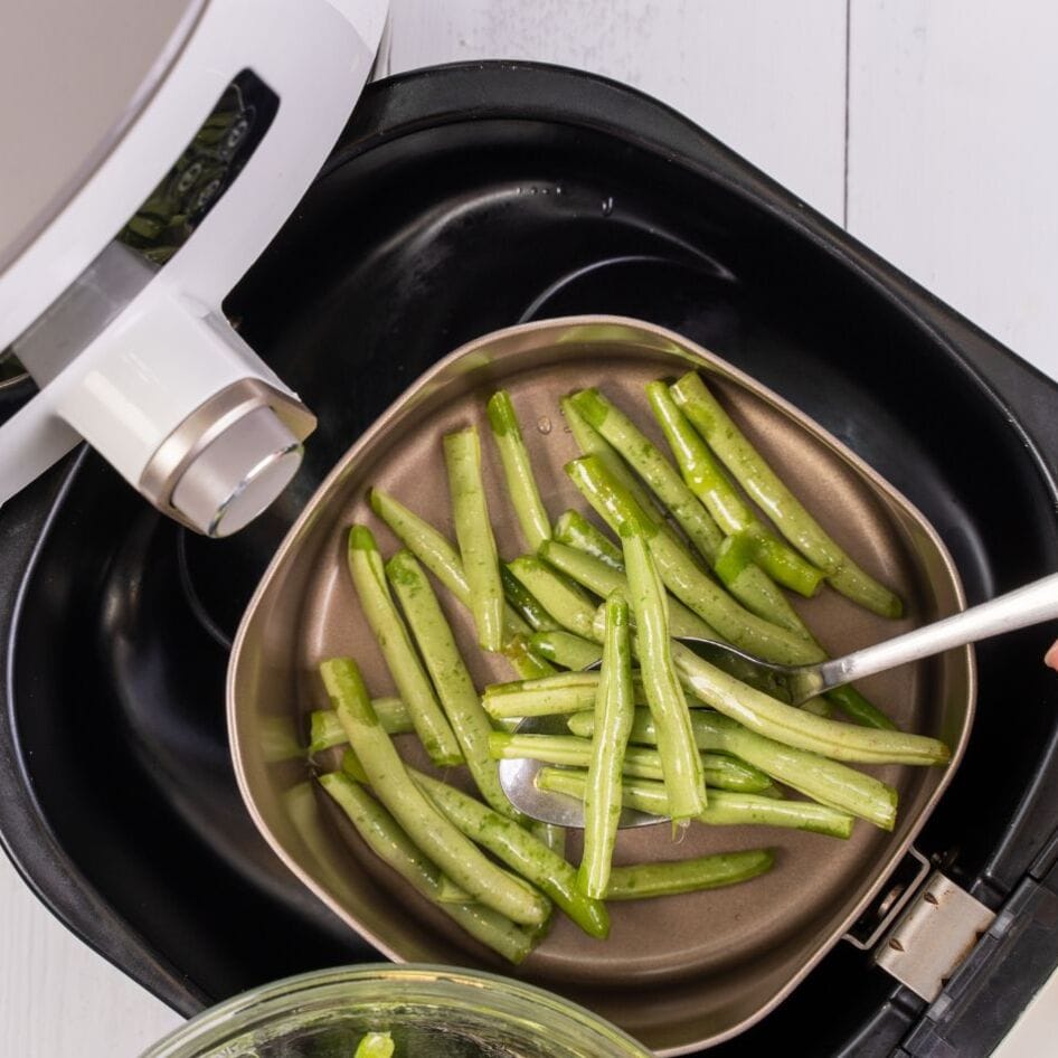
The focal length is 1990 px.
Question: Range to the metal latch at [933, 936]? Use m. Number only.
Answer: 0.509

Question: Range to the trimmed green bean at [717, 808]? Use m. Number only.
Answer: 0.541

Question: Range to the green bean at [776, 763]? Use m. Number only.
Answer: 0.536

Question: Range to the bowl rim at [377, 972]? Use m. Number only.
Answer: 0.504

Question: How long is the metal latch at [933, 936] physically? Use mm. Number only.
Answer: 29

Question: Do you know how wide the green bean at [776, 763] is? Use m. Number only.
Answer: 0.009

